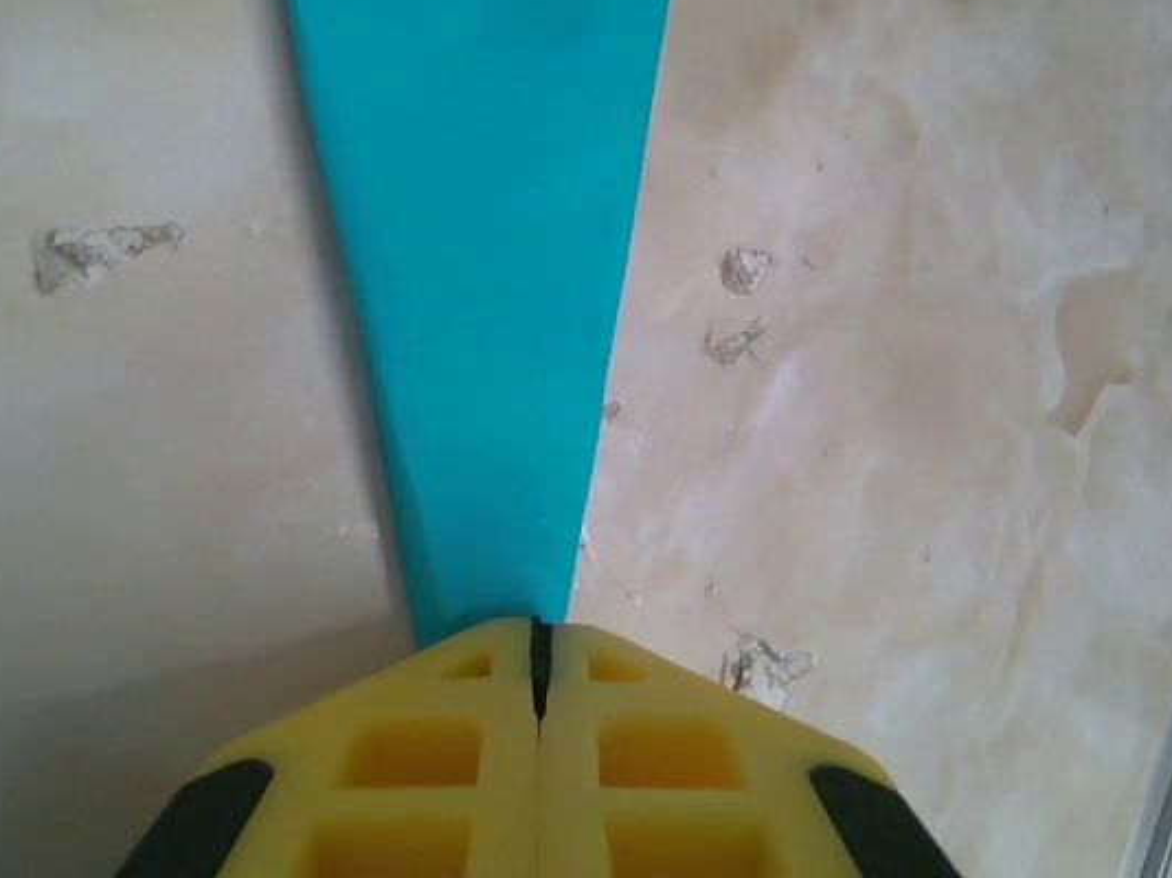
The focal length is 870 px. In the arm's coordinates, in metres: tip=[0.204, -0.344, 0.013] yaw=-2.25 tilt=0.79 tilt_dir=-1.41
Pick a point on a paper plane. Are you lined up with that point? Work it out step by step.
Paper plane: pixel (483, 154)
Spot straight below the gripper: (517, 665)
Gap right in the image ≈ -0.008 m
Gap up in the image ≈ 0.056 m
Image right, in the arm's axes = (cos(yaw), sin(yaw)) = (cos(-2.25), sin(-2.25)) = (-0.628, -0.778)
Image up, in the arm's axes = (-sin(yaw), cos(yaw)) = (0.778, -0.628)
Move = gap right × image right + gap up × image up = -0.008 × (-0.628, -0.778) + 0.056 × (0.778, -0.628) = (0.049, -0.029) m
Goal = tip + move = (0.204, -0.344) + (0.049, -0.029) = (0.253, -0.373) m
Distance to move = √(0.049² + (-0.029)²) = 0.057 m
Lined up (within 0.02 m)? 0.057 ≥ 0.02, so no
